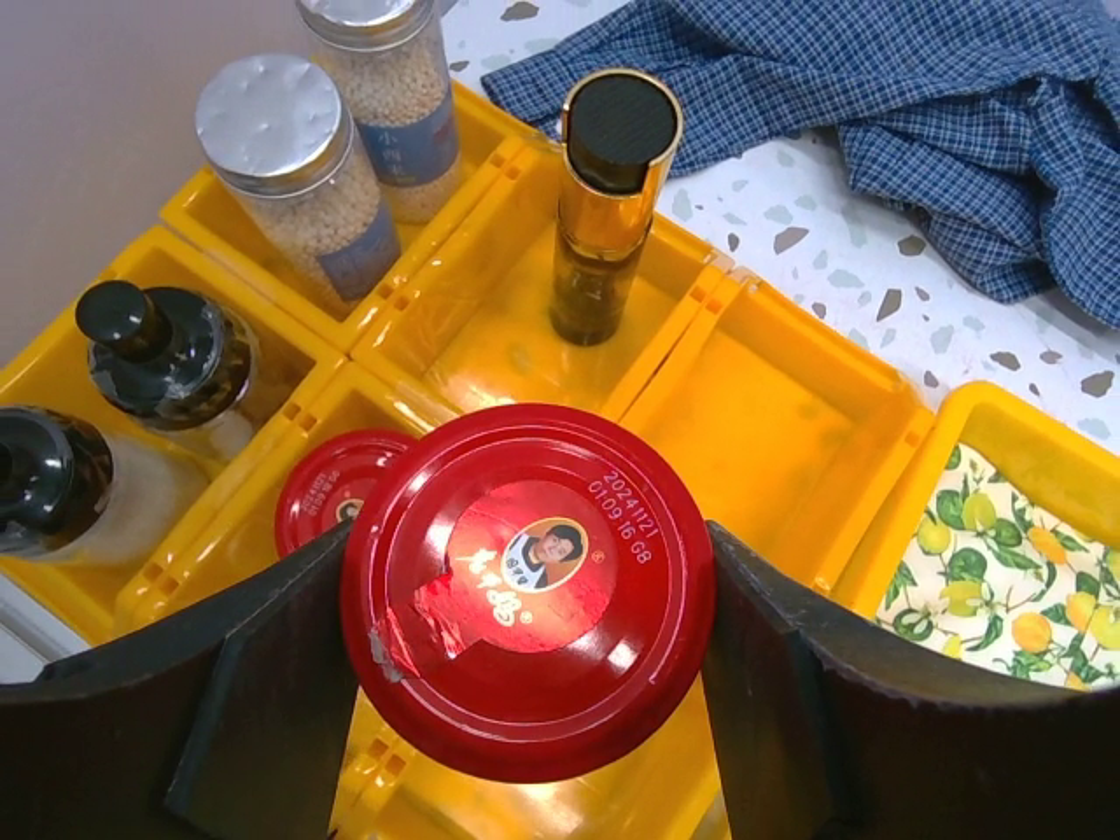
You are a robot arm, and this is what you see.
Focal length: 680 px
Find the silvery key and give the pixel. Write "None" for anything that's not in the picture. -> None
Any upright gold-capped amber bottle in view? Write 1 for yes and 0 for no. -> 1
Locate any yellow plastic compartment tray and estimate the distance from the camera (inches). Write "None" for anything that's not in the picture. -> column 772, row 403, 16 inches
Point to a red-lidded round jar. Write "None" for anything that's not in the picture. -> column 527, row 587
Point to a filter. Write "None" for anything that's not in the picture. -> None
